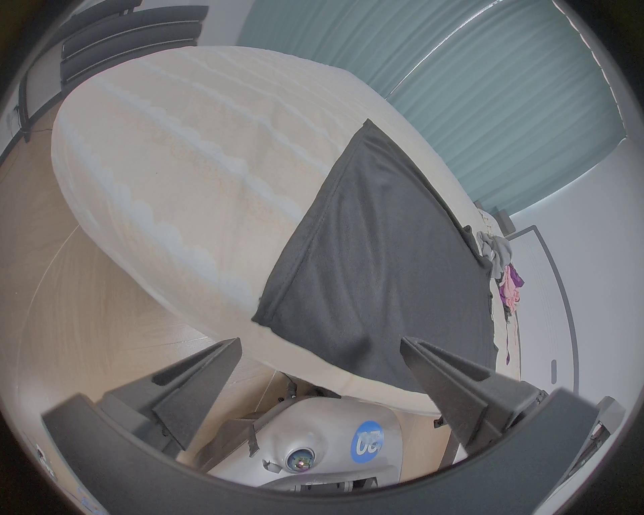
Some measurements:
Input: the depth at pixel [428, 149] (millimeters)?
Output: 800
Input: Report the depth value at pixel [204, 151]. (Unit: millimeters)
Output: 115
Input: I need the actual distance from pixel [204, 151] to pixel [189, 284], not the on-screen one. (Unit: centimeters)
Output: 11
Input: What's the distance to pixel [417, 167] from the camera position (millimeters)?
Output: 358
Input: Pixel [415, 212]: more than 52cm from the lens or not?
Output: Nope.
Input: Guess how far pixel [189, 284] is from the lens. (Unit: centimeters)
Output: 10
